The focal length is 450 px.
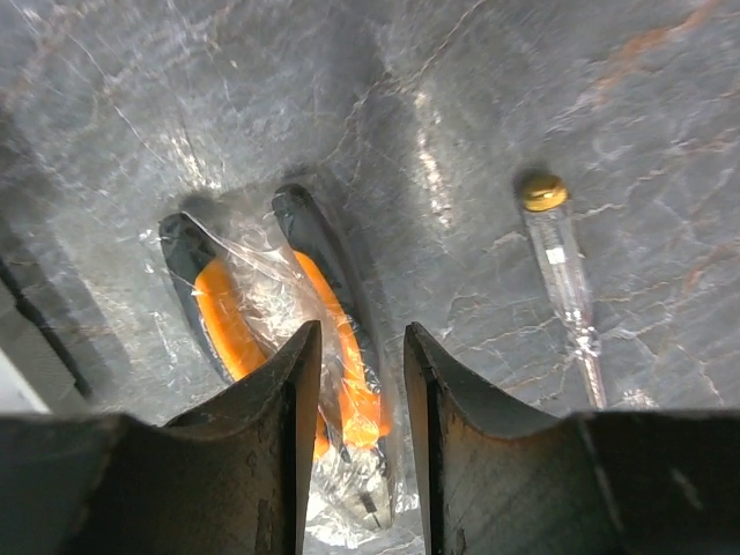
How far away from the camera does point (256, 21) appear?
12.6cm

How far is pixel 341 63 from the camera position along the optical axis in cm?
13.2

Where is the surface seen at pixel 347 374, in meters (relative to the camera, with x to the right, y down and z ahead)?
(-0.007, 0.034, 0.163)

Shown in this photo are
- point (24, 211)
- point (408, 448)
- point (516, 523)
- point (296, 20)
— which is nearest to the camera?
point (516, 523)

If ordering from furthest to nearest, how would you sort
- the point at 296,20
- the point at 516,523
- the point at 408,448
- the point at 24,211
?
the point at 408,448 → the point at 24,211 → the point at 296,20 → the point at 516,523

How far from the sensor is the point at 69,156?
0.140m

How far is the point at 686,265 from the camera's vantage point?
16.8 cm

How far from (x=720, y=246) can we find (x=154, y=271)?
0.674 feet

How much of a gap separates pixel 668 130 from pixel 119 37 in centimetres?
16.9

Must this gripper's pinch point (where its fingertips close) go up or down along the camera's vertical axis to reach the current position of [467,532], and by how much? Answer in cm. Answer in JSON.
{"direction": "down", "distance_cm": 2.2}

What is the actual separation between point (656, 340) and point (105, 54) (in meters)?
0.219

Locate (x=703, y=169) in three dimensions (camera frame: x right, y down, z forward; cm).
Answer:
(11.3, -3.7, 15.1)

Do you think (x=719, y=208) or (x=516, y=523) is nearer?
(x=516, y=523)

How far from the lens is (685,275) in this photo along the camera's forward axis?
0.170 m

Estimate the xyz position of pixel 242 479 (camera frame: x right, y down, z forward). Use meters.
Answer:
(-0.015, 0.025, 0.055)

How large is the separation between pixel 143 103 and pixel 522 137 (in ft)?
0.382

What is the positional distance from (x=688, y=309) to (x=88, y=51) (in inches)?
8.87

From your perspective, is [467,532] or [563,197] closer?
[467,532]

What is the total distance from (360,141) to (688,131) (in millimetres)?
106

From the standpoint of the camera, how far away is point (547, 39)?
0.131m

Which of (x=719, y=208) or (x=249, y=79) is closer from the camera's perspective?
(x=249, y=79)

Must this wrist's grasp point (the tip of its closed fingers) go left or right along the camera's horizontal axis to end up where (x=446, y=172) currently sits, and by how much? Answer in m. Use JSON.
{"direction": "right", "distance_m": 0.028}

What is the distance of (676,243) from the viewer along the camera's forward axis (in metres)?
0.164

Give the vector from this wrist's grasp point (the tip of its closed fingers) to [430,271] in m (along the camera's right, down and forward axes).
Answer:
(0.025, -0.020, 0.015)

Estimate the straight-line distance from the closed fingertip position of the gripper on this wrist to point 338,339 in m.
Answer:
0.012

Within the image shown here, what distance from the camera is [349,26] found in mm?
127

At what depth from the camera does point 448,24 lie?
0.128 metres
